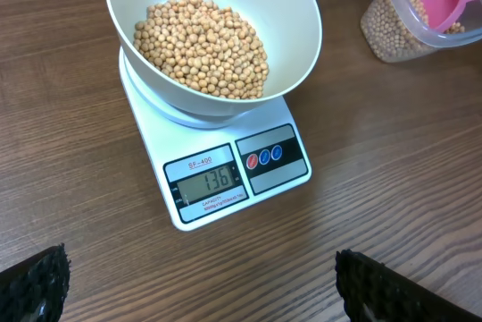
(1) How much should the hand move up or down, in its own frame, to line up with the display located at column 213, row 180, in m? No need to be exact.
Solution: 0.06 meters down
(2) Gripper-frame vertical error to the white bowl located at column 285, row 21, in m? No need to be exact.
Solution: 0.07 meters up
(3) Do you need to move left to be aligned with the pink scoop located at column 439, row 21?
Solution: no
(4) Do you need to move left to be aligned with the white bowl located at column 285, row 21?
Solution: no
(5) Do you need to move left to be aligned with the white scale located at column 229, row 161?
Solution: no
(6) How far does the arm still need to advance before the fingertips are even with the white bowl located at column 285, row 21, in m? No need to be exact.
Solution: 0.22 meters
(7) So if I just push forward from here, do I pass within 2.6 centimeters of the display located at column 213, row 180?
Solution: no
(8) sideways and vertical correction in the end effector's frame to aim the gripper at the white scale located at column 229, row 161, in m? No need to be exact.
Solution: 0.02 meters right, 0.05 meters down
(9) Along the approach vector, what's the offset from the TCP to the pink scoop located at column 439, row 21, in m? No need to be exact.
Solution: 0.30 meters
